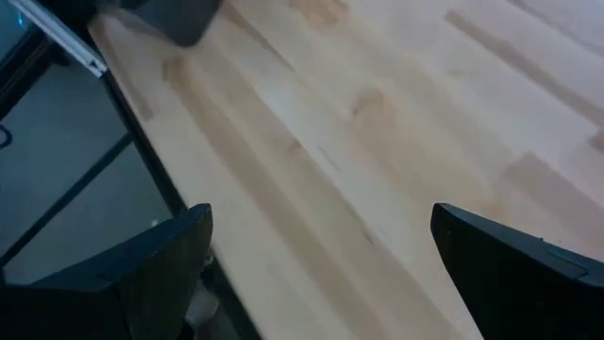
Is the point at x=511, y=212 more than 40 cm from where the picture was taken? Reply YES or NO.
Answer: NO
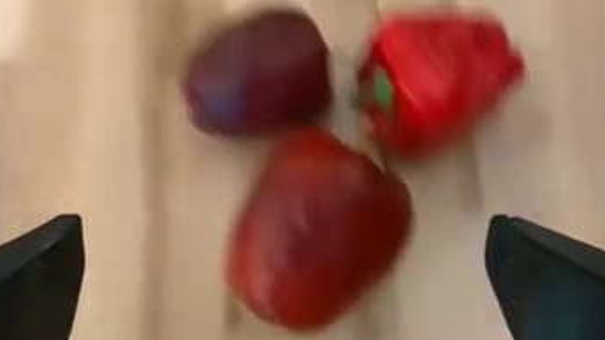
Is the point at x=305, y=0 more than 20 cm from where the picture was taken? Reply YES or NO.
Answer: YES
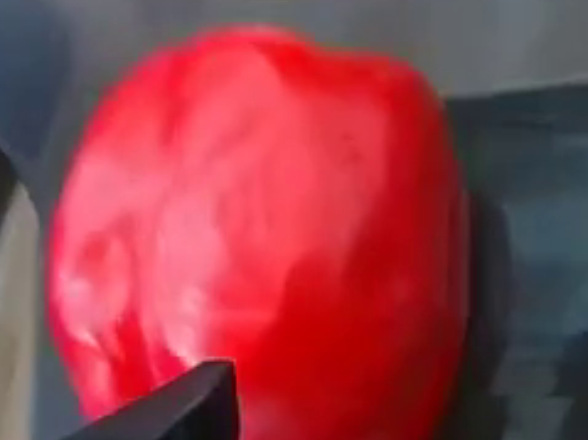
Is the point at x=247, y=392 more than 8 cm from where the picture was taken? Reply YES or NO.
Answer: YES
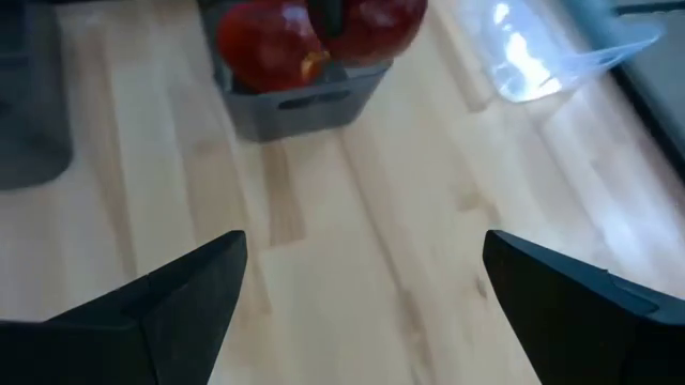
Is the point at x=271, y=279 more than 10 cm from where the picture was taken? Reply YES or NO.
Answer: YES
